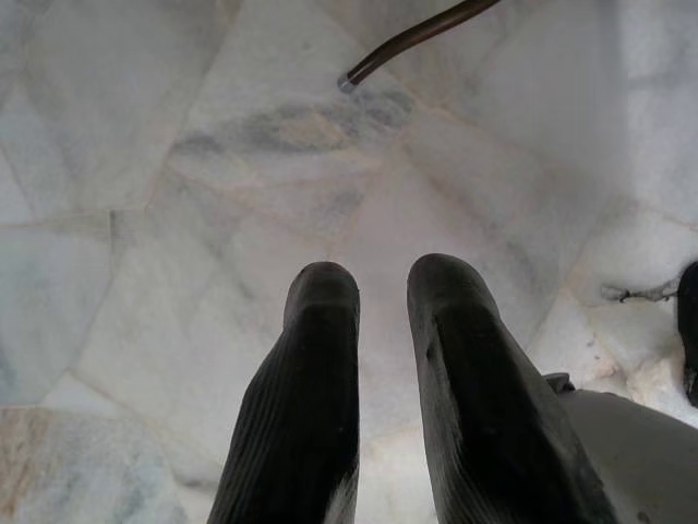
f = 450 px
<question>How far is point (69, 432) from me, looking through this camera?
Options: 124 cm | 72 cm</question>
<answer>72 cm</answer>
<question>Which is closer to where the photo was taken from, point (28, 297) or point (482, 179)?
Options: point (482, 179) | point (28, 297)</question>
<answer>point (482, 179)</answer>
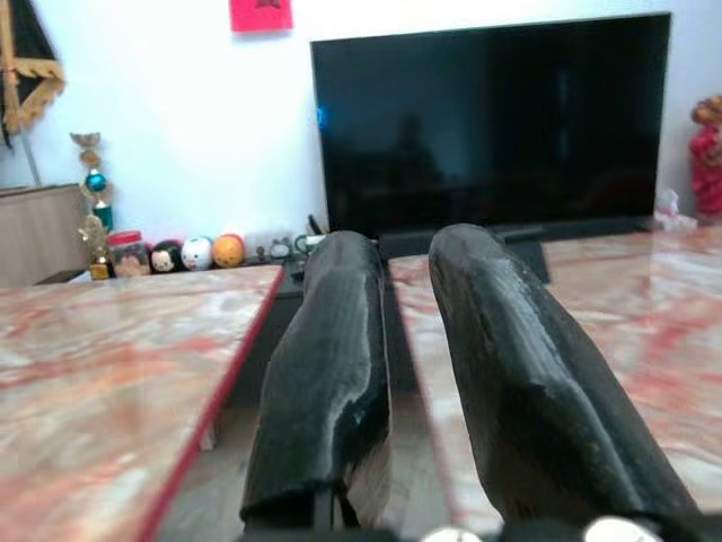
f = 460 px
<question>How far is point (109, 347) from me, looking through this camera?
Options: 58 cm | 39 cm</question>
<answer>58 cm</answer>
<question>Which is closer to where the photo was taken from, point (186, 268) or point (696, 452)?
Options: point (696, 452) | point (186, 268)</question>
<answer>point (696, 452)</answer>
